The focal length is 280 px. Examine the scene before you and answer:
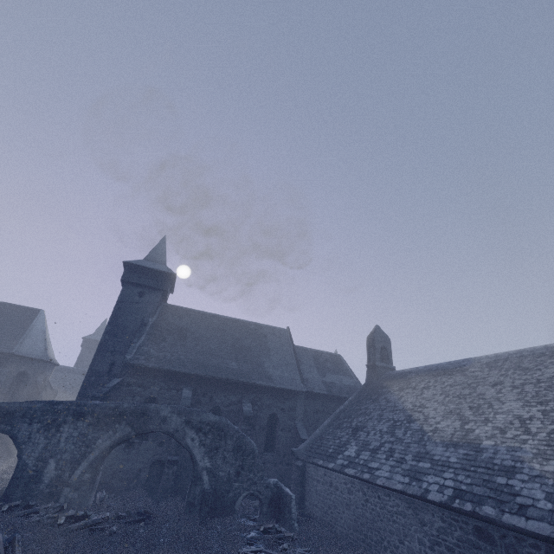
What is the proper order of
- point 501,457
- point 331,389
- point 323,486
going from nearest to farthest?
point 501,457 < point 323,486 < point 331,389

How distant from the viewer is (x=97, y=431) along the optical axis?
1354 cm

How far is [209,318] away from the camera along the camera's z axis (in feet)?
84.2

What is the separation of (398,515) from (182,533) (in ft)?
28.4

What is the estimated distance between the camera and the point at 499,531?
25.0ft

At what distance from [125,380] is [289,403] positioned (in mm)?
11750

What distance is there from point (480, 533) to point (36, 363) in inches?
1246

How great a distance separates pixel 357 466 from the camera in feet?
44.4

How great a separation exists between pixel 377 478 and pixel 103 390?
15.9m

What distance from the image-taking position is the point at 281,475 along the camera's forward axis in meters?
19.2

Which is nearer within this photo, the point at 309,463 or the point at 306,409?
the point at 309,463

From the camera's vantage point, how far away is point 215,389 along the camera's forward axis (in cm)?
1992

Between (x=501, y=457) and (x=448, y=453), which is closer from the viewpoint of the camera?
(x=501, y=457)

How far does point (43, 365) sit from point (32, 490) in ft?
54.2

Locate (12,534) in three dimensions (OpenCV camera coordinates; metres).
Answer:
(-9.11, 8.87, 9.54)

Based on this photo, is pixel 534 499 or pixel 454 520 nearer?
pixel 534 499

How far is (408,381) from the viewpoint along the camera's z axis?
18.3 m

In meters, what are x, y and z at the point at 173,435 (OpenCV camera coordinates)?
(-5.34, 8.20, 14.30)

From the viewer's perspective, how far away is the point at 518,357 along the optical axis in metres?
13.6

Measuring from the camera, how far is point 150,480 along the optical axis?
16547 mm

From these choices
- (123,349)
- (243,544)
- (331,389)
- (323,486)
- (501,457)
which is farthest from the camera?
(331,389)

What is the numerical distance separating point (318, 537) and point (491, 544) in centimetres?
724

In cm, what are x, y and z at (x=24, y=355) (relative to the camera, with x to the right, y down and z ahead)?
(-2165, 672, 2377)
